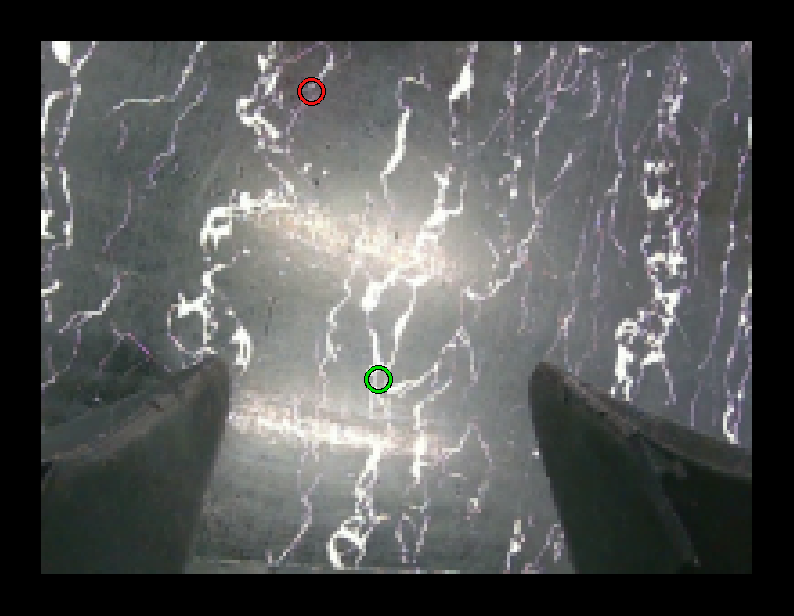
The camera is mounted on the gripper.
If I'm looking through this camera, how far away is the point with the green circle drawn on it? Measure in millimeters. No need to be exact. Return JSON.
{"result_mm": 338}

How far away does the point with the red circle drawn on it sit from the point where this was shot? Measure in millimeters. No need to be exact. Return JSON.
{"result_mm": 313}

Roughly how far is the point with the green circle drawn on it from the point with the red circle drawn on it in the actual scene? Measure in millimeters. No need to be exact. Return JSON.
{"result_mm": 192}

